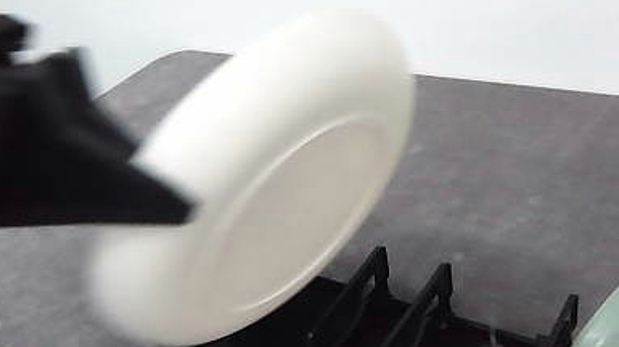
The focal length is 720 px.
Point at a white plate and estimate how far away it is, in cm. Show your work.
Pixel: (285, 143)
Endpoints: (112, 324), (395, 41)
Apparent size = √((395 - 112)² + (324 - 41)²) = 400 px
Actual size ≈ 20.2 cm
Distance from the camera = focal length × actual size / apparent size = 720 × 20.2 / 400 = 36.4 cm
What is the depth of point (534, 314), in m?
0.559
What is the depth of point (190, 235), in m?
0.328
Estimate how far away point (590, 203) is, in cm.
64.3
